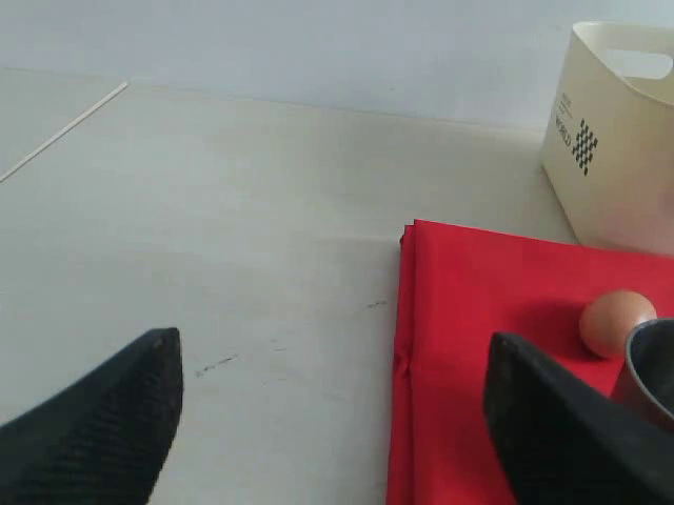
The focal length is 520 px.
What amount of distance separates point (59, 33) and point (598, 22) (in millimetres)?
657

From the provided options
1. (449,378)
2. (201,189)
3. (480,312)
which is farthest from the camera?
(201,189)

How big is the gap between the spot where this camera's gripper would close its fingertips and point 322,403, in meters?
0.208

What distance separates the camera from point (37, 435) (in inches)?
2.88

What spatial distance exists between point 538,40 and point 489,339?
41.9cm

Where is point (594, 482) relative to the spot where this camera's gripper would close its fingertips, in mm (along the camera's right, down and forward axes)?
(36, 5, -43)

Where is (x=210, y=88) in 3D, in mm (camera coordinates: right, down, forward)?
(-169, -190, 703)

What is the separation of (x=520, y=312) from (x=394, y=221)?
158 mm

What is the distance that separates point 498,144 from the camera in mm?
622

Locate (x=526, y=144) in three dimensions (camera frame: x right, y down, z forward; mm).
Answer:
(229, -102, 625)

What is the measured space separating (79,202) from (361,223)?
0.843ft

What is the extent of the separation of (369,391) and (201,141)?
37.3cm

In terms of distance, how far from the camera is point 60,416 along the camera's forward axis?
7.9 cm

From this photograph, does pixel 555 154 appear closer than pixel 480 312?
No

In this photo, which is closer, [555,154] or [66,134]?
[555,154]

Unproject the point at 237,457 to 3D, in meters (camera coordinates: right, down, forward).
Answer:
(-0.053, 0.124, 0.284)

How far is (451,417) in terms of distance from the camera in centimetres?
27.7

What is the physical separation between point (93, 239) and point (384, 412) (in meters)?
0.278

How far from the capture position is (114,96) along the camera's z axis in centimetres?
67.6

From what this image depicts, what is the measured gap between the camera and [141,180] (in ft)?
1.675

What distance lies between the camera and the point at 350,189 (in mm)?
520

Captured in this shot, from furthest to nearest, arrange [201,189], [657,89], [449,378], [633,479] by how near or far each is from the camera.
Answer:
[657,89], [201,189], [449,378], [633,479]

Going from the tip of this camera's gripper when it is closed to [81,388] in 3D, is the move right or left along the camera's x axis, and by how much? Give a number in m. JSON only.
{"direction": "left", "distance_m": 0.044}

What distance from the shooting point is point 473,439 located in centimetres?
26.9

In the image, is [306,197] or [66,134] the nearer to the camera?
[306,197]

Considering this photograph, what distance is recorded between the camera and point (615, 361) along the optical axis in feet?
1.068

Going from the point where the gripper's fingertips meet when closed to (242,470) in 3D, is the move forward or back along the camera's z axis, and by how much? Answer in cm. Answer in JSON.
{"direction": "forward", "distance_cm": 15.9}
